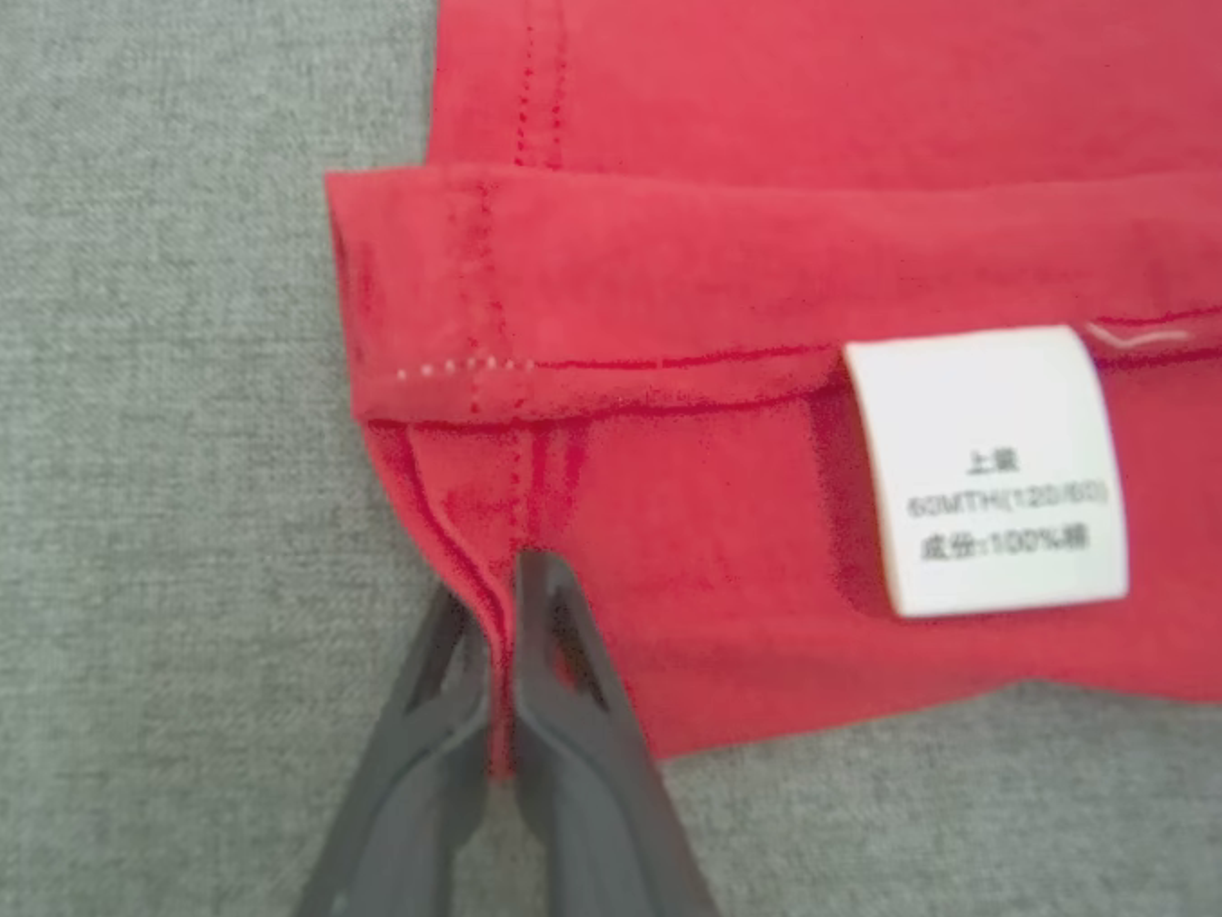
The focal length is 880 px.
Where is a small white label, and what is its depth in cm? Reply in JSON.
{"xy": [988, 428], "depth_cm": 9.2}
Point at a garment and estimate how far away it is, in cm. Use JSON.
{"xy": [1195, 112], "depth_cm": 12.3}
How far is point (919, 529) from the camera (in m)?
0.088
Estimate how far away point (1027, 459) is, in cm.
9.1
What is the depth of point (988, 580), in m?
0.088
